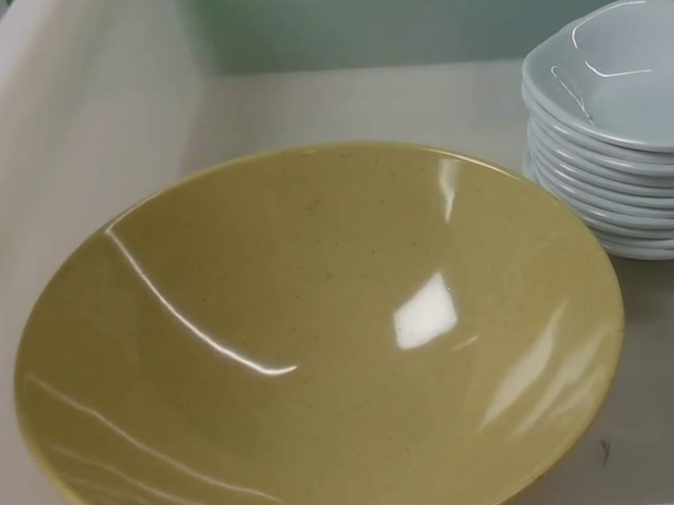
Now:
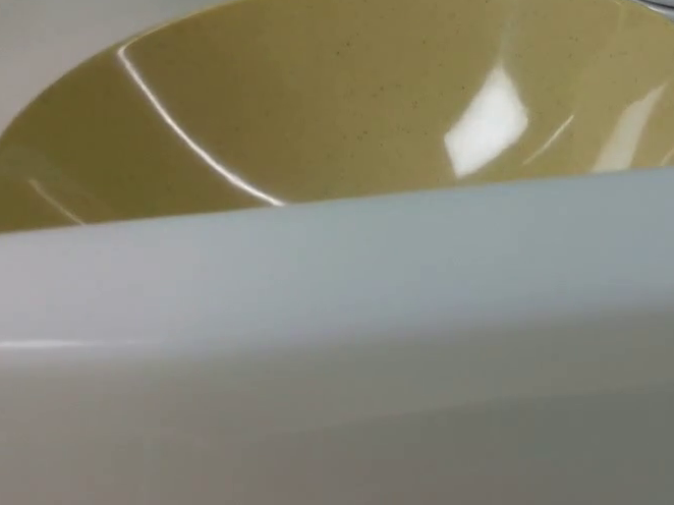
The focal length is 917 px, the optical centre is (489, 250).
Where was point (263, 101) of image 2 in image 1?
[239, 266]
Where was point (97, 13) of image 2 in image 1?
[92, 179]
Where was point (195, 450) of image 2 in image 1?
out of view
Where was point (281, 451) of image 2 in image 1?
out of view
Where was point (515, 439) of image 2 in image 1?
out of view
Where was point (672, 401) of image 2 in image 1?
out of view
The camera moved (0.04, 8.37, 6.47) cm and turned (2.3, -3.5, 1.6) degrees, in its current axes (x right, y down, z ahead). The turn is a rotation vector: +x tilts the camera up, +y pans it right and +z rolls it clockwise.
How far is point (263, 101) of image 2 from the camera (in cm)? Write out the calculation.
In image 1: (239, 266)
Lens distortion: small
Corrected for the turn = (239, 266) rotated by (-2.3, 3.5, -1.6) degrees = (299, 308)
Shift in y = 308 - 101 = 207 px
Pixels from centre = 308 - 250 = 58 px
Depth = (focal length · move down - pixels from centre · move ahead) / shift = (917 · 8.37 - 58 · 6.47) / 207 = (7675.29 - 375.26) / 207 = 7300.03 / 207 = 35.3 cm
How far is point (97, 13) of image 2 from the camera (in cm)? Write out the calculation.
In image 1: (92, 179)
Lens distortion: small
Corrected for the turn = (92, 179) rotated by (-2.3, 3.5, -1.6) degrees = (156, 227)
Shift in y = 227 - 13 = 214 px
Pixels from centre = 227 - 250 = -23 px
Depth = (focal length · move down - pixels from centre · move ahead) / shift = (917 · 8.37 - (-23) · 6.47) / 214 = (7675.29 - (-148.81)) / 214 = 7824.1 / 214 = 36.6 cm
